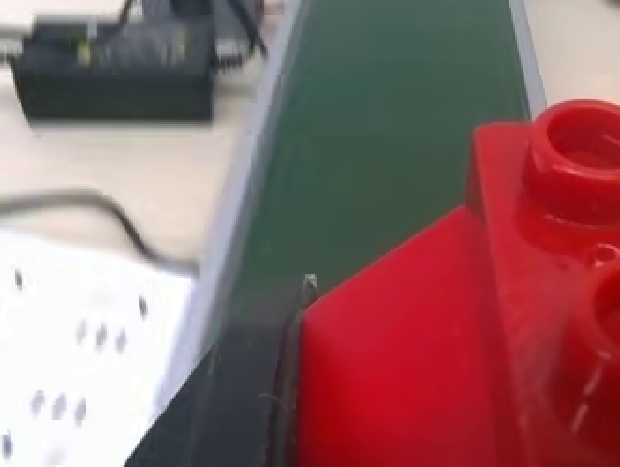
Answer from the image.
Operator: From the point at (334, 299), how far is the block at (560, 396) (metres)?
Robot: Approx. 0.033 metres
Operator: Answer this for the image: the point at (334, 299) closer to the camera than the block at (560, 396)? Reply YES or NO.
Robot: NO
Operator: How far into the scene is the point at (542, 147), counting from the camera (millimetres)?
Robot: Approx. 66 millimetres
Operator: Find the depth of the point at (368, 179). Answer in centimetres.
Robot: Approx. 20.8 centimetres
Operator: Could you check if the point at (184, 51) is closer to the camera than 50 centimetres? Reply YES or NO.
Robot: YES
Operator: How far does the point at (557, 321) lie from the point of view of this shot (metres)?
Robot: Approx. 0.061 metres
